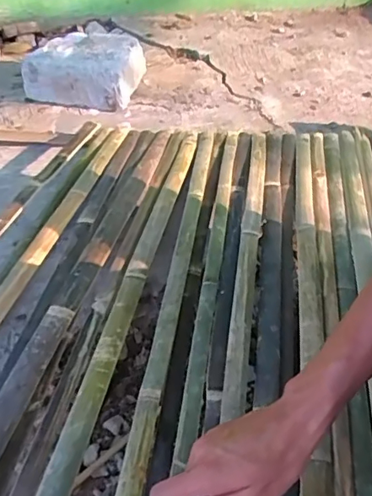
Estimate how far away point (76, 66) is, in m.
1.117
